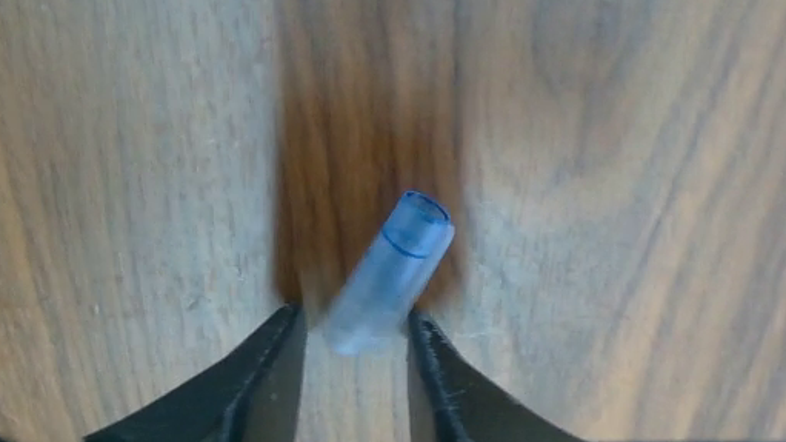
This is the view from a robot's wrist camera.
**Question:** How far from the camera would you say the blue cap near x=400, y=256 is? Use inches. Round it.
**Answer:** about 5 in

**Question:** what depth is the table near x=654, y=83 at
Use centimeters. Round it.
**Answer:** about 13 cm

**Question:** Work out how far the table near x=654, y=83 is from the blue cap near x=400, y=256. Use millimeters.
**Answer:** about 66 mm

